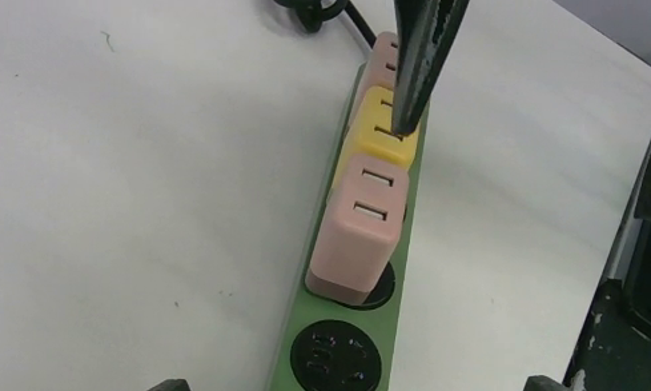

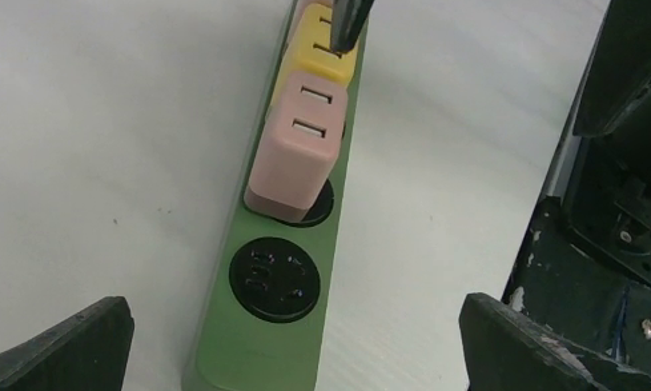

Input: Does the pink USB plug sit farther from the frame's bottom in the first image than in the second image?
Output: no
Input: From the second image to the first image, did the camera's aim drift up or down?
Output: up
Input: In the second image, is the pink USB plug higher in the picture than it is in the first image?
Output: yes
